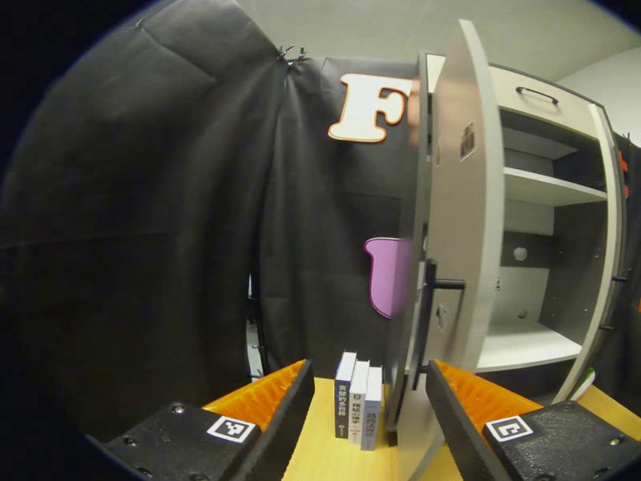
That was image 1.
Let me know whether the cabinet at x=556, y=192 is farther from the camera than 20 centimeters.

Yes.

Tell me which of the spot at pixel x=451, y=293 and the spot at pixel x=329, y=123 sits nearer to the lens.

The spot at pixel x=451, y=293.

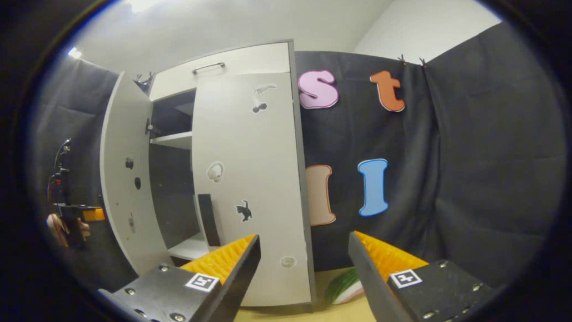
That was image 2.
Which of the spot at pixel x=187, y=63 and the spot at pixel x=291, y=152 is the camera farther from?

The spot at pixel x=187, y=63.

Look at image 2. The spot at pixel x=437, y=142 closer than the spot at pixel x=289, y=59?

No.

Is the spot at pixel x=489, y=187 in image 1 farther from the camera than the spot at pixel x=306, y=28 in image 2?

No.

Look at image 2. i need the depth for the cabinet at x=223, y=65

46.9 centimeters.

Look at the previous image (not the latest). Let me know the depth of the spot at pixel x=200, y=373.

46.6 centimeters.

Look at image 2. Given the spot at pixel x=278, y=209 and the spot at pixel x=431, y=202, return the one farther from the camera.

The spot at pixel x=431, y=202.

